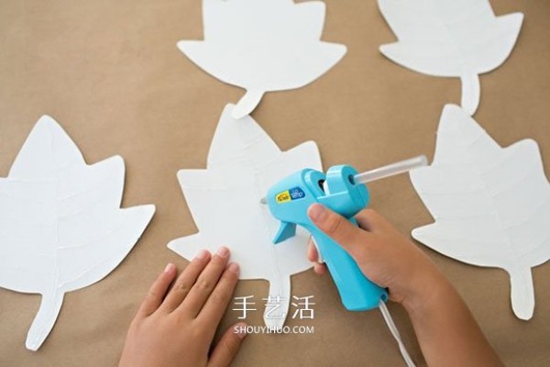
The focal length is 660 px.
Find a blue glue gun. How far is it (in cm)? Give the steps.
Position in the image: (341, 202)
Edge pixels: (317, 171), (361, 310)
Apparent size = √((361 − 317)² + (310 − 171)²) = 146 px
True size ≈ 10.9 cm
Depth = focal length × true size ÷ apparent size = 660 × 10.9 ÷ 146 = 49.3 cm
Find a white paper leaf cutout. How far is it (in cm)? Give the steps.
Position in the image: (243, 207)
Edge pixels: (228, 105), (269, 325)
Apparent size = √((269 − 228)² + (325 − 105)²) = 224 px
True size ≈ 19.7 cm
Depth = focal length × true size ÷ apparent size = 660 × 19.7 ÷ 224 = 58.0 cm
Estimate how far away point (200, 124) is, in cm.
60.9
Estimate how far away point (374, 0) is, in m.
0.67
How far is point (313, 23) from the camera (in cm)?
65.4
